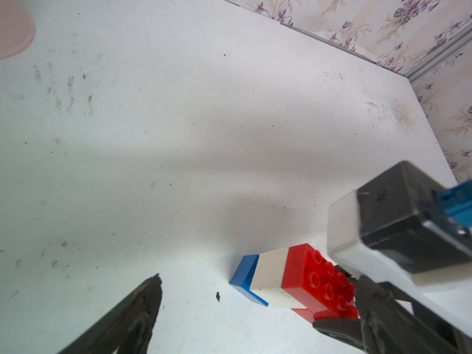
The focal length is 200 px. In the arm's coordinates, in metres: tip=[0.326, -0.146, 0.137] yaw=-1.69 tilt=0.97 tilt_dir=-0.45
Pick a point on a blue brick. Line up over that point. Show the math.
Blue brick: pixel (240, 282)
Going straight down, the gripper lands at: (203, 278)
Gap right in the picture ≈ 0.032 m
Gap up in the picture ≈ -0.003 m
Picture right, in the arm's axes = (cos(yaw), sin(yaw)) = (cos(-1.69), sin(-1.69)) = (-0.119, -0.993)
Picture up, in the arm's axes = (-sin(yaw), cos(yaw)) = (0.993, -0.119)
Move = gap right · picture right + gap up · picture up = 0.032 · (-0.119, -0.993) + (-0.003) · (0.993, -0.119) = (-0.007, -0.031) m
Goal = tip + move = (0.326, -0.146) + (-0.007, -0.031) = (0.319, -0.177) m
Length of the move = √((-0.007)² + (-0.031)²) = 0.032 m
Lined up already (within 0.02 m)? 0.032 ≥ 0.02, so no
